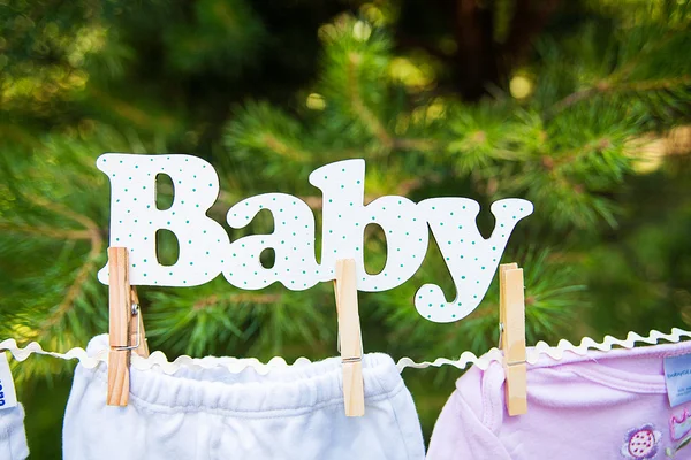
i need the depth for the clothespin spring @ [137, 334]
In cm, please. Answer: 40.0 centimetres
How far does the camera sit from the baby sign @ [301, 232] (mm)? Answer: 392 millimetres
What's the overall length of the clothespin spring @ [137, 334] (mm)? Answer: 21 millimetres
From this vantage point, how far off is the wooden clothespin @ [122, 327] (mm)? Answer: 387 millimetres
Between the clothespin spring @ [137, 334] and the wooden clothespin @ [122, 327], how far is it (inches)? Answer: 0.5 inches
